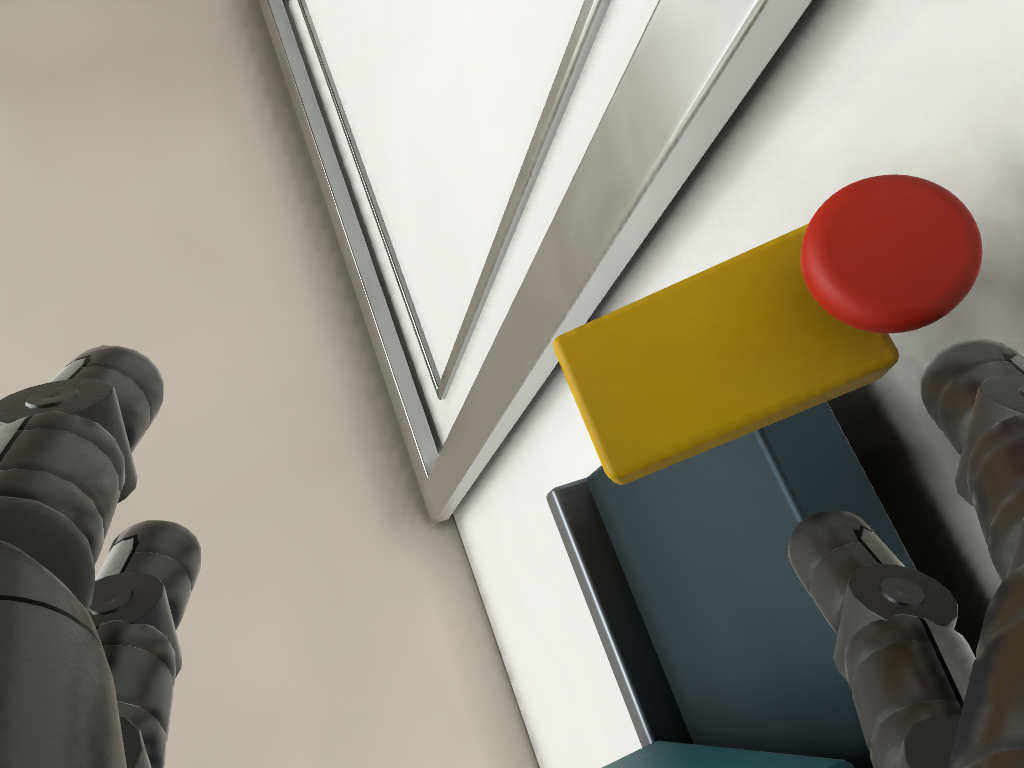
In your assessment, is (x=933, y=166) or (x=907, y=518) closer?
(x=933, y=166)

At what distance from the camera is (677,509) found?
0.198 m

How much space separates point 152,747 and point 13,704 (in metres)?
0.056

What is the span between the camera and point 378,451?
60.1 centimetres

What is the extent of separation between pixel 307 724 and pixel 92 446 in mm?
482

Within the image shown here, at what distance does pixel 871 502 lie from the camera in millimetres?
158

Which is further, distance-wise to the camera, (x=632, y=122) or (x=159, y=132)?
(x=159, y=132)

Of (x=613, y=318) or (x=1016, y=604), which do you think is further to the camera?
(x=613, y=318)

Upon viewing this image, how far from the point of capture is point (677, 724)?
0.731ft

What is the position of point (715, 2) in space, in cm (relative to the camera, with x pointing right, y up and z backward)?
(4.6, 8.6, -16.3)

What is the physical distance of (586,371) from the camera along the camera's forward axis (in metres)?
0.137

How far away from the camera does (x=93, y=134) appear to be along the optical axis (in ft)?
2.145

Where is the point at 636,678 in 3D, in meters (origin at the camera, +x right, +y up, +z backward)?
(0.039, -0.092, -0.225)

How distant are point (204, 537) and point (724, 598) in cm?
46.0

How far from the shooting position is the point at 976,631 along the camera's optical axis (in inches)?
6.43

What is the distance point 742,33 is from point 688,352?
0.255 ft

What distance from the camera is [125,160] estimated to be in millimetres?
651

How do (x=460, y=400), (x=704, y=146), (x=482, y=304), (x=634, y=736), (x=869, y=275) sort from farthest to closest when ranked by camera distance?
(x=460, y=400) → (x=482, y=304) → (x=634, y=736) → (x=704, y=146) → (x=869, y=275)

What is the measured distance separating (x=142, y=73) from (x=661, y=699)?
0.730 metres

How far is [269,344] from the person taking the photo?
24.22 inches

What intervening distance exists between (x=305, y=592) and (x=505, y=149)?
37.1 cm

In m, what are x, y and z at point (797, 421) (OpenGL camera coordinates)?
(0.064, -0.008, -0.162)

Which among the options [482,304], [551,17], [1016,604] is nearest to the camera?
[1016,604]
